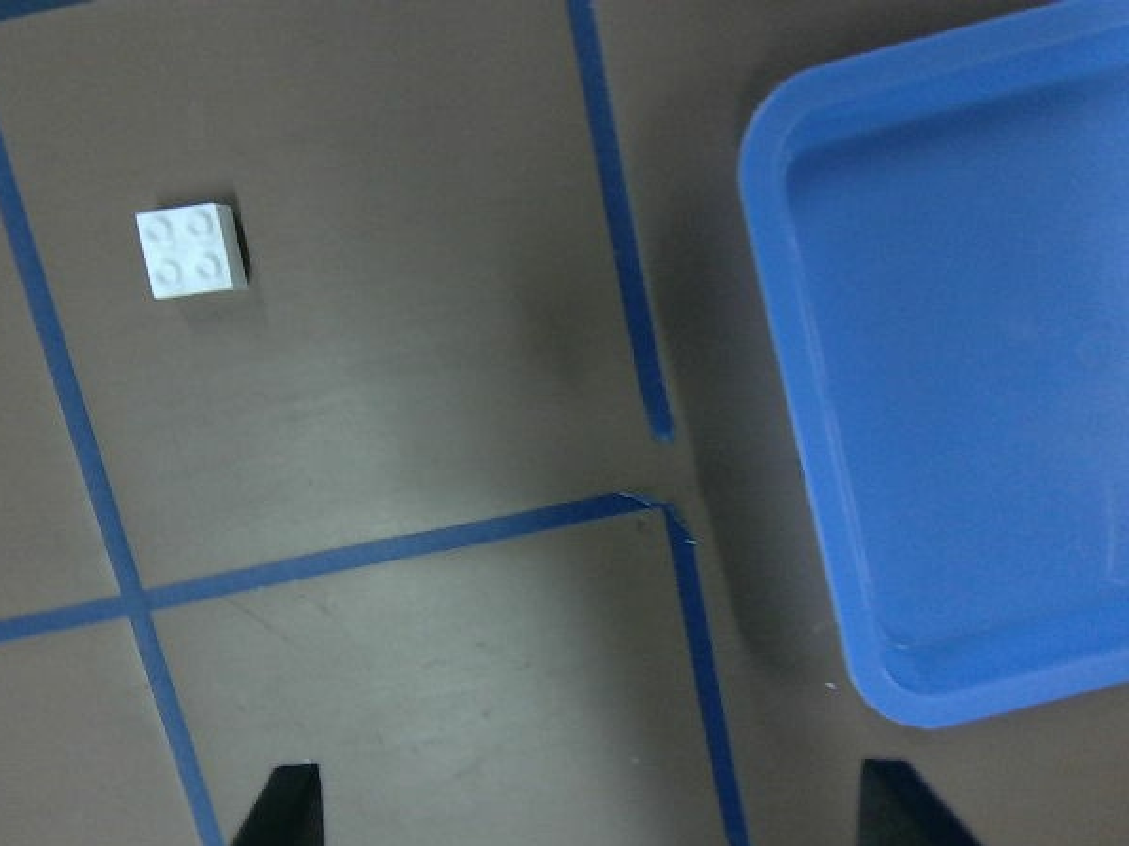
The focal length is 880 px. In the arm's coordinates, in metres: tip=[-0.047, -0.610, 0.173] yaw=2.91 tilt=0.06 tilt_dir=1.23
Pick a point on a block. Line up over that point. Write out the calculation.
Block: at (190, 241)
Spot straight below the gripper: (560, 515)
Offset right in the picture ≈ -0.140 m
Offset up in the picture ≈ 0.112 m
Picture right, in the arm's axes = (cos(yaw), sin(yaw)) = (cos(2.91), sin(2.91)) = (-0.973, 0.230)
Picture up, in the arm's axes = (-sin(yaw), cos(yaw)) = (-0.230, -0.973)
Move = offset right · picture right + offset up · picture up = -0.140 · (-0.973, 0.230) + 0.112 · (-0.230, -0.973) = (0.110, -0.141) m
Goal = tip + move = (-0.047, -0.610) + (0.110, -0.141) = (0.063, -0.751) m
Distance to move = √(0.110² + (-0.141)²) = 0.179 m
Lined up already (within 0.02 m)? 0.179 ≥ 0.02, so no
